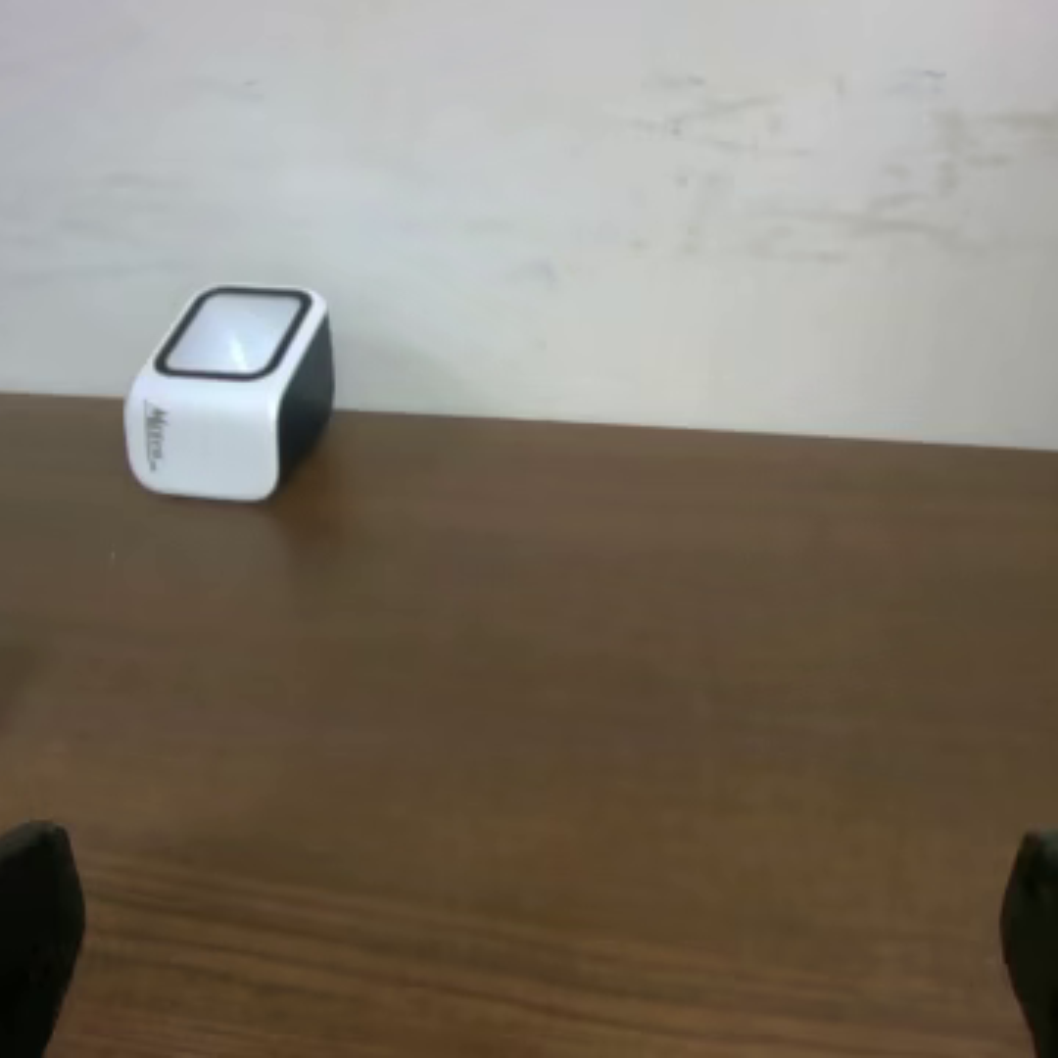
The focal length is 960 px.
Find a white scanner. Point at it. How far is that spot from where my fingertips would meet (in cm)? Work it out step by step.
Where the fingertips would meet: pixel (536, 875), depth ≈ 9.5 cm
White scanner: pixel (233, 395), depth ≈ 51.4 cm
Ahead = object depth - fingertip depth = 51.4 - 9.5 = 41.9 cm
Right of the fingertips ≈ -16.4 cm
Down from the fingertips ≈ -10.5 cm
Distance = sqrt(ahead^2 + right^2 + down^2) = sqrt(41.9^2 + (-16.4)^2 + (-10.5)^2) = 46.2 cm
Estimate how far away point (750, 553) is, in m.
0.49
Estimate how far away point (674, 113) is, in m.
0.54
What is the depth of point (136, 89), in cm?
57.4
